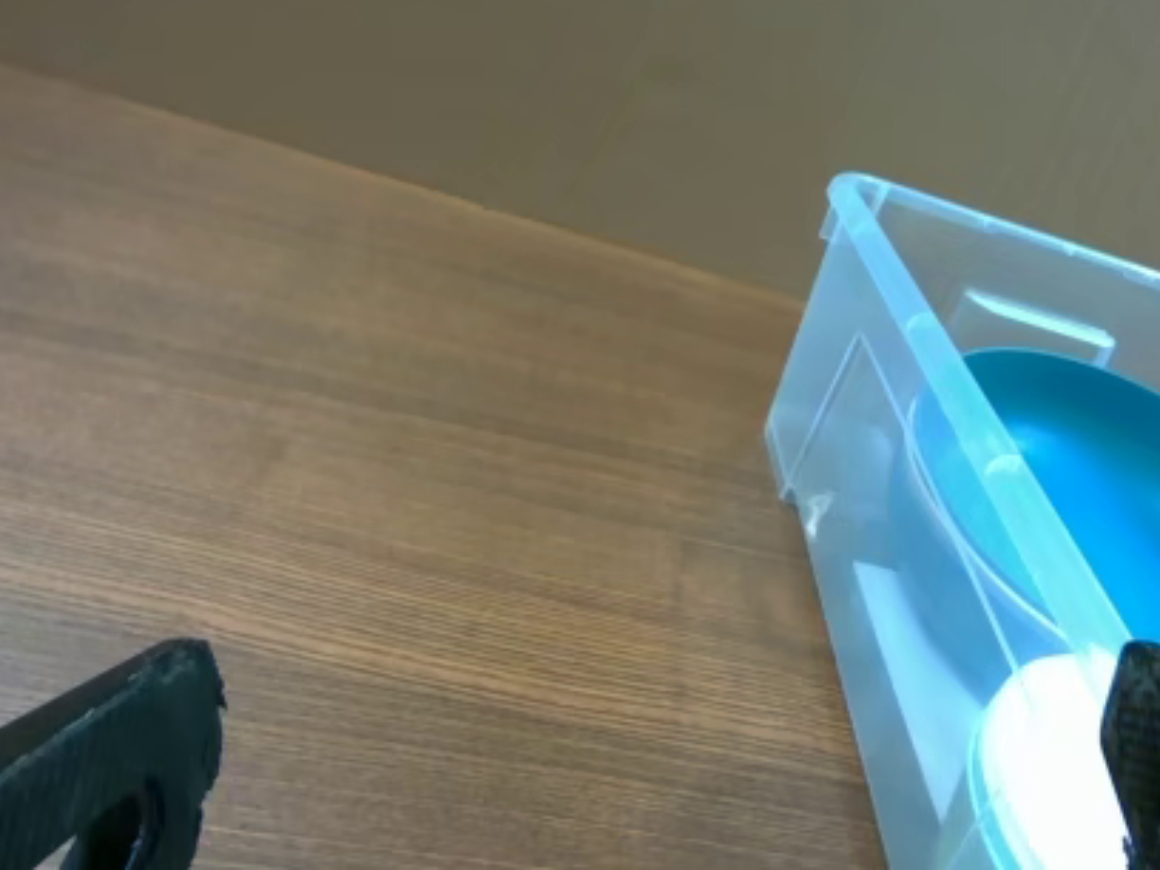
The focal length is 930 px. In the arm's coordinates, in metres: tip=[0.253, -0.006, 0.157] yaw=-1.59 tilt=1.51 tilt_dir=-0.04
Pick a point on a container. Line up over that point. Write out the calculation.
Container: at (874, 462)
Where the gripper would land: below the picture
Offset right in the picture ~ 0.117 m
Offset up in the picture ~ 0.219 m
Picture right, in the arm's axes = (cos(yaw), sin(yaw)) = (cos(-1.59), sin(-1.59)) = (-0.019, -1.000)
Picture up, in the arm's axes = (-sin(yaw), cos(yaw)) = (1.000, -0.019)
Move = offset right * picture right + offset up * picture up = 0.117 * (-0.019, -1.000) + 0.219 * (1.000, -0.019) = (0.217, -0.121) m
New position = tip + move = (0.253, -0.006) + (0.217, -0.121) = (0.470, -0.127) m
Length of the move = sqrt(0.217**2 + (-0.121)**2) = 0.248 m
Lined up already (within 0.02 m)? 0.248 >= 0.02, so no
